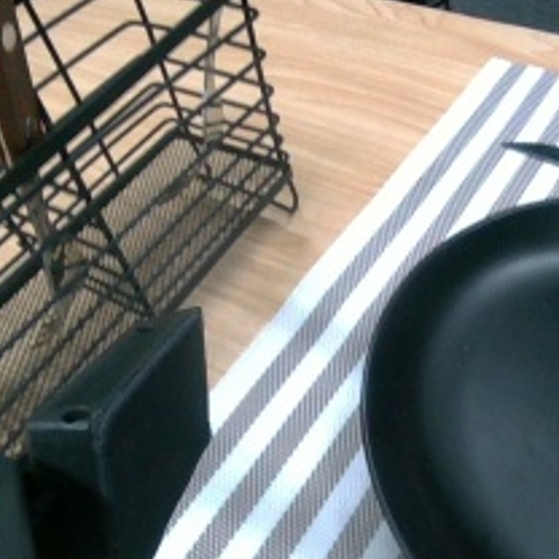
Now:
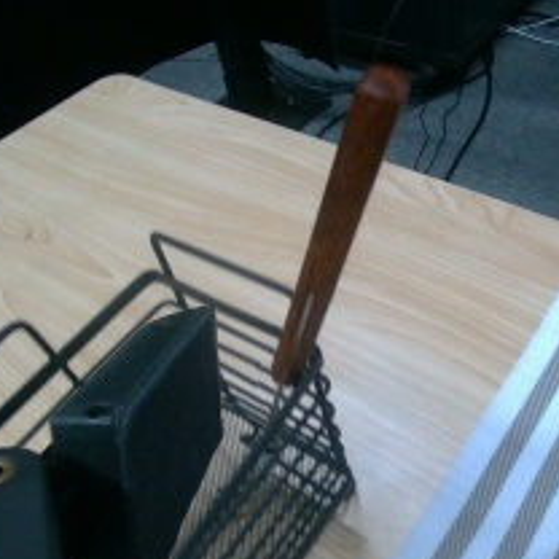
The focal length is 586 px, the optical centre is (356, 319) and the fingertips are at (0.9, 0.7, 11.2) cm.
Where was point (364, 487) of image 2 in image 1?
[305, 206]
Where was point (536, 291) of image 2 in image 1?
[462, 68]
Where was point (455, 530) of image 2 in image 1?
[383, 230]
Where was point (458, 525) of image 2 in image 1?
[386, 226]
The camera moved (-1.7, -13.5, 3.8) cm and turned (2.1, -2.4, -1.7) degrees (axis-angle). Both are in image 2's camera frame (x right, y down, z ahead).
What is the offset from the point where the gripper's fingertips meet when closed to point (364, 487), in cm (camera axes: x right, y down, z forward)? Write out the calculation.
Same point in image 1: (305, 206)
Lens distortion: small
With the camera's turn undone = (305, 206) rotated by (-2.1, 2.4, 1.7) degrees = (333, 227)
Parallax in y = 227 - 487 = -260 px
Pixels from centre = 227 - 319 = -92 px
Depth = (focal length * move down - pixels from centre * move ahead) / parallax = (586 * (-13.5) - (-92) * 3.8) / (-260) = (-7911 - (-349.6)) / (-260) = -7561.4 / (-260) = 29.1 cm
Right of the camera = (x - centre x) * depth / focal length = (364 - 356) * 29.1 / 586 = 0.4 cm
Down from the camera = (y - centre y) * depth / focal length = (487 - 319) * 29.1 / 586 = 8.3 cm
Offset = (right, down, depth) - fingertips = (0.4, 8.3, 29.1) - (0.9, 0.7, 11.2) = (-0.5, 7.6, 17.9) cm
Is that point where the fingertips would close? no
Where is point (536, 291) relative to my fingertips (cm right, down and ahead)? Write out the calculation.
Same point in image 1: (462, 68)
Lens distortion: small
With the camera's turn undone = (462, 68) rotated by (-2.1, 2.4, 1.7) degrees = (493, 95)
Parallax in y = 95 - 291 = -196 px
Pixels from centre = 95 - 319 = -224 px
Depth = (focal length * move down - pixels from centre * move ahead) / parallax = (586 * (-13.5) - (-224) * 3.8) / (-196) = (-7911 - (-851.2)) / (-196) = -7059.8 / (-196) = 36.0 cm
Right of the camera = (x - centre x) * depth / focal length = (536 - 356) * 36.0 / 586 = 11.1 cm
Down from the camera = (y - centre y) * depth / focal length = (291 - 319) * 36.0 / 586 = -1.7 cm
Offset = (right, down, depth) - fingertips = (11.1, -1.7, 36.0) - (0.9, 0.7, 11.2) = (10.2, -2.4, 24.8) cm
Is that point where the fingertips would close? no
